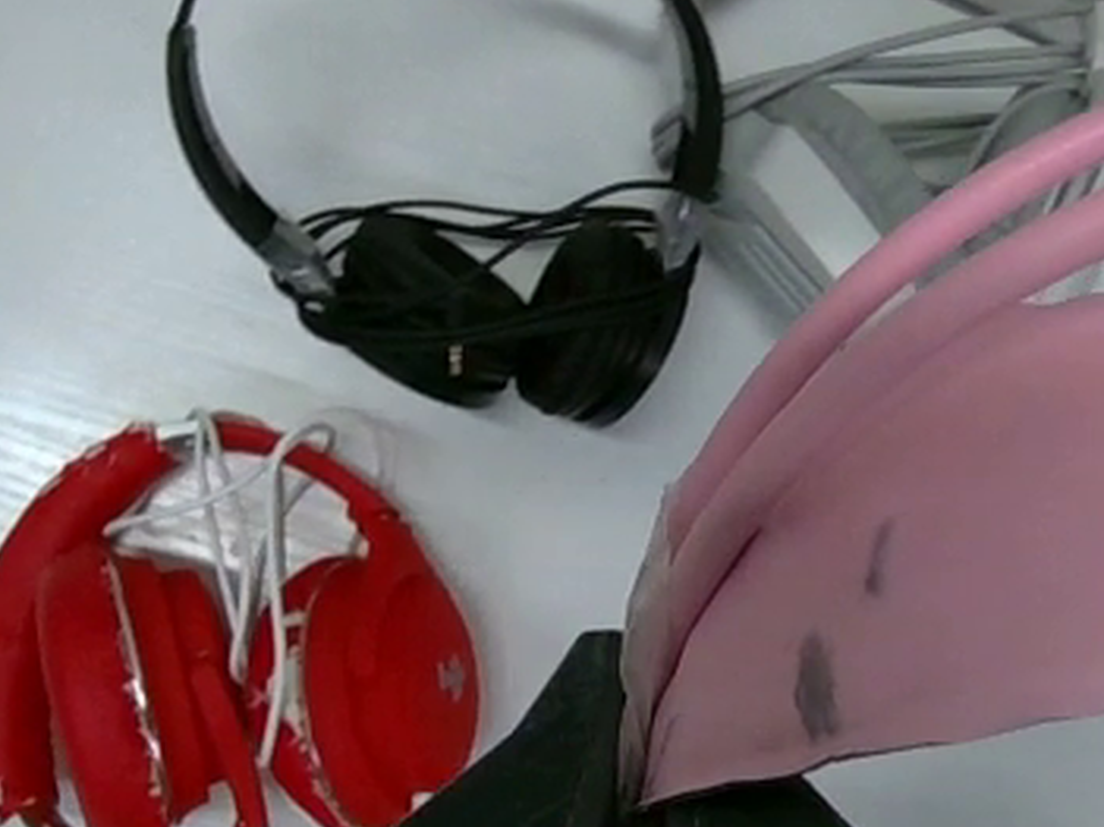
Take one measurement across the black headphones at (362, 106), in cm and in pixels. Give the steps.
True size ≈ 16.0 cm
Edge pixels: (169, 57), (711, 195)
Size in pixels = sqrt((711 - 169)^2 + (195 - 57)^2) = 559 px
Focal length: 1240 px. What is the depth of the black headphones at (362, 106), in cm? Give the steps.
Depth = focal length * true size / size in pixels = 1240 * 16.0 / 559 = 35.5 cm
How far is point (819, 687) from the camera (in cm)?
9.6
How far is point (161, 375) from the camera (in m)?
0.423
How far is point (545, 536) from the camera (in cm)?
45.3
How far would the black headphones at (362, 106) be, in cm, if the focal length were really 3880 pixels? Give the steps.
Depth = focal length * true size / size in pixels = 3880 * 16.0 / 559 = 111.1 cm
